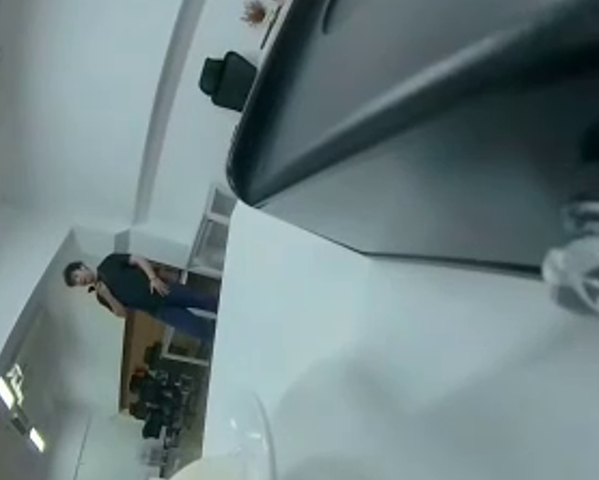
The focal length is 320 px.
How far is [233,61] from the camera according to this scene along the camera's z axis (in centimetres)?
263.3

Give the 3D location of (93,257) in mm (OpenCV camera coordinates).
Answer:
(-2332, 81, 3351)

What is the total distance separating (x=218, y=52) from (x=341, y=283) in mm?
3093

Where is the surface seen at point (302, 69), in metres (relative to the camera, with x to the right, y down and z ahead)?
(0.002, -0.066, 0.127)

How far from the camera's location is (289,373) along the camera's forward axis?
0.195 metres

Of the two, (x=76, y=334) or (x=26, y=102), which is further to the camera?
(x=76, y=334)

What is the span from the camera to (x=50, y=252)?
273.9 cm

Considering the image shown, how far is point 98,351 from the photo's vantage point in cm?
396.3

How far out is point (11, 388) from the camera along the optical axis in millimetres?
2973

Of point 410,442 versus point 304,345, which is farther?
point 304,345

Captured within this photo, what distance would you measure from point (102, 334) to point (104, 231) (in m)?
1.657

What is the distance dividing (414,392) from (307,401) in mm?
79

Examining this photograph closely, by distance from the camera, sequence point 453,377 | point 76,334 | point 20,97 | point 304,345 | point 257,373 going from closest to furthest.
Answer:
1. point 453,377
2. point 304,345
3. point 257,373
4. point 20,97
5. point 76,334

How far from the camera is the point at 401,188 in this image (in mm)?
76

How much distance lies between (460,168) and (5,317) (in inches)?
128.12

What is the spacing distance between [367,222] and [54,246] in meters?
3.648

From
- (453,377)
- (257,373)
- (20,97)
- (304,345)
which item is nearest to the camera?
(453,377)

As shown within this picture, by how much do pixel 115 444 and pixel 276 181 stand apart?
569.0 centimetres

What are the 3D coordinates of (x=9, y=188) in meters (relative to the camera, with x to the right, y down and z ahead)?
(-3.052, -0.784, 2.871)

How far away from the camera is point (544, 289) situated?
7.6 cm

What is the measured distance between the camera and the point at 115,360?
408.1 cm

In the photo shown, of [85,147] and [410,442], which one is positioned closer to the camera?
[410,442]

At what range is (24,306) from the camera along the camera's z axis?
2.234 meters
